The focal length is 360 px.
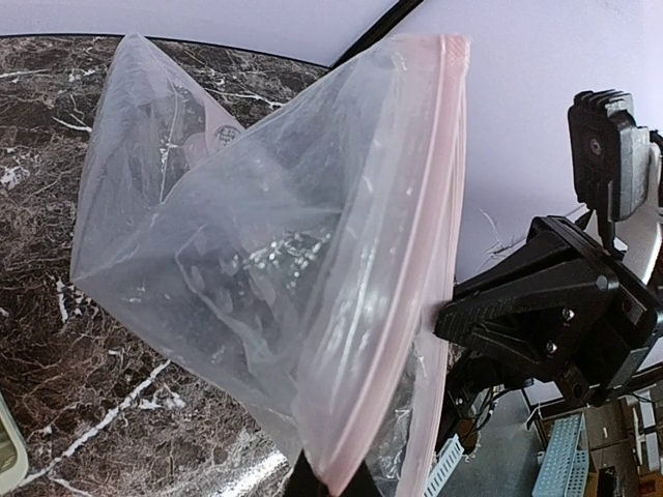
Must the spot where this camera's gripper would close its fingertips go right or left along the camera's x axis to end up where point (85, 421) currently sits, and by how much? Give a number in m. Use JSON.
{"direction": "left", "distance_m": 0.199}

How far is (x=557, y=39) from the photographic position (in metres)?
0.53

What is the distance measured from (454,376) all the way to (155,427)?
0.49m

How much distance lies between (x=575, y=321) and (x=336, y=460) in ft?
0.43

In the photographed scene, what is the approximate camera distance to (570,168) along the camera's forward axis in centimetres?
58.6

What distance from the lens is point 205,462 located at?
0.28 meters

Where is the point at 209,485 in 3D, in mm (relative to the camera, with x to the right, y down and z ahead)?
(-103, 215, 265)

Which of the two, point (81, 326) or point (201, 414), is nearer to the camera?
point (81, 326)

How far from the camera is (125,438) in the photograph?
0.790 feet

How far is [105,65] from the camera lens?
1.253ft

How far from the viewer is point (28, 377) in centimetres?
20.8

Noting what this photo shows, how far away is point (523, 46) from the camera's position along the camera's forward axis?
579 mm

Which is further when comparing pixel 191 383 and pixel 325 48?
pixel 325 48

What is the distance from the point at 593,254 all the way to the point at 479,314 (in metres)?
0.07

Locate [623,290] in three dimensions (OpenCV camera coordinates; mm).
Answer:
(140, 19, 123)

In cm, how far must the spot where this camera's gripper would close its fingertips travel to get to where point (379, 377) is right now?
3.8

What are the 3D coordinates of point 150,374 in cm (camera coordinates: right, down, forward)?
(-15.5, 11.2, 28.3)

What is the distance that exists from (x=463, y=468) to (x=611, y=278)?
20.14 inches

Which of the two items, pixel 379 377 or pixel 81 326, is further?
pixel 81 326

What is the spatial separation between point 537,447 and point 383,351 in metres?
0.93

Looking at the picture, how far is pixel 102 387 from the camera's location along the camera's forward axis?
9.78 inches

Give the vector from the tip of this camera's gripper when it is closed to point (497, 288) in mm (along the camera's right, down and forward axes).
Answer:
(77, -37, 55)

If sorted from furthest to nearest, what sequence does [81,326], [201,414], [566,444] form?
[566,444], [201,414], [81,326]

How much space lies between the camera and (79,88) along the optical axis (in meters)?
0.34

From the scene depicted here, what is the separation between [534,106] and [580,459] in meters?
0.93

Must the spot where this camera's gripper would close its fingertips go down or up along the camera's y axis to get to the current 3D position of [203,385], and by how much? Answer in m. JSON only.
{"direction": "down", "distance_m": 0.076}

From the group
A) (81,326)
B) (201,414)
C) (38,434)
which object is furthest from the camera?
(201,414)
